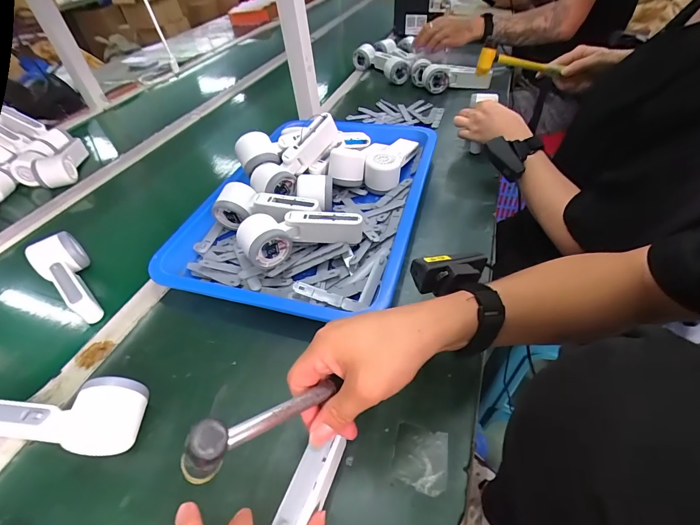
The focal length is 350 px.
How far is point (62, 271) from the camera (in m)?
0.440
